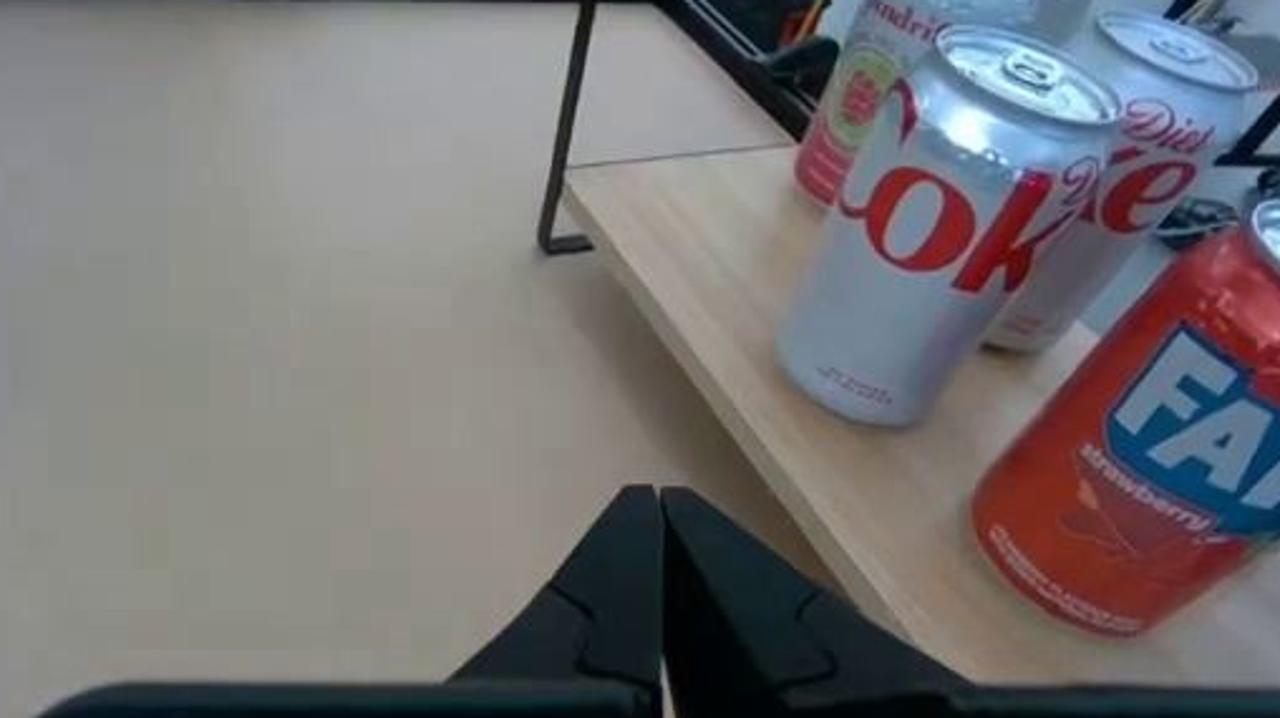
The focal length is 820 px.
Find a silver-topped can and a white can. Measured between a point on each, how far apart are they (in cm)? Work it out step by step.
Silver-topped can: pixel (983, 152), depth: about 22.0 cm
White can: pixel (1180, 79), depth: about 26.1 cm
Offset in the image plane: about 9.1 cm
Depth offset = 26.1 - 22.0 = 4.1 cm
Total distance = sqrt(offset in the image plane^2 + depth offset^2) = sqrt(9.1^2 + 4.1^2) = 10.0 cm
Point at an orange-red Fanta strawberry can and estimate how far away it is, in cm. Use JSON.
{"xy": [1195, 449], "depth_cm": 19.3}
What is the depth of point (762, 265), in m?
0.353
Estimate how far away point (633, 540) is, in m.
0.086
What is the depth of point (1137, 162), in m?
0.273
